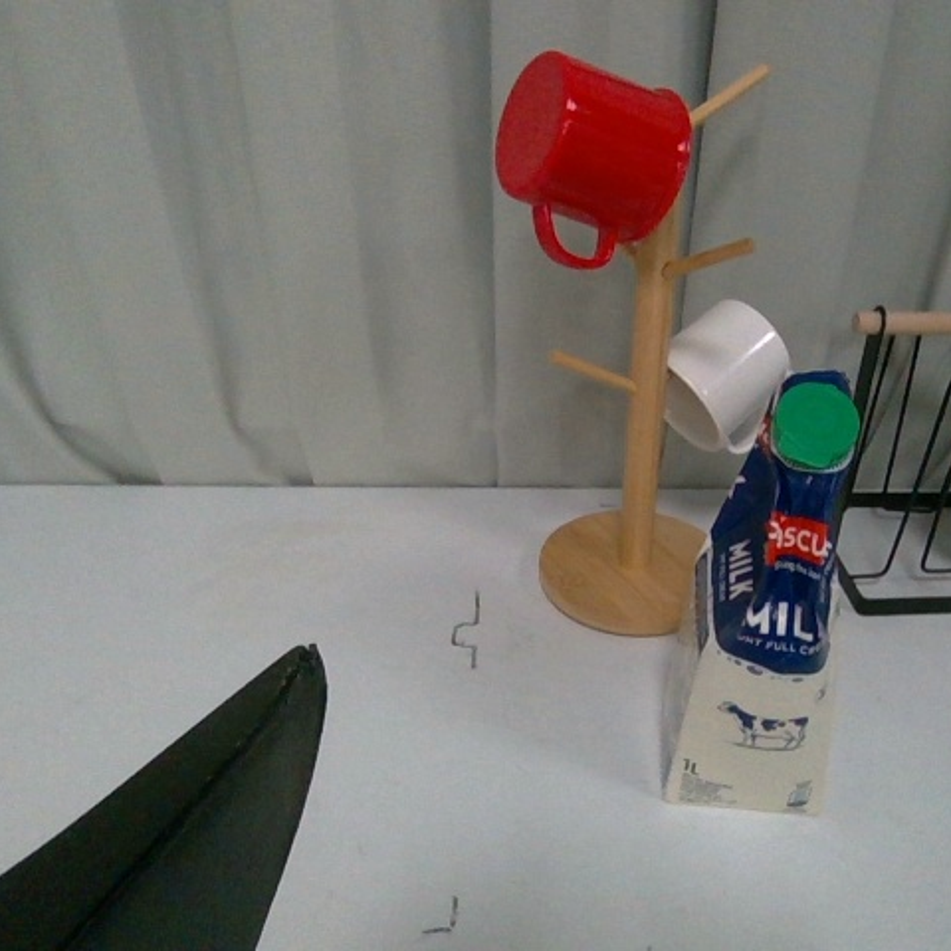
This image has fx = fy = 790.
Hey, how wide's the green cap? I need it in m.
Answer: about 0.029 m
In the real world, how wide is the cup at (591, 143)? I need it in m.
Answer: about 0.087 m
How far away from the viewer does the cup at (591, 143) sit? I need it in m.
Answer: about 0.336 m
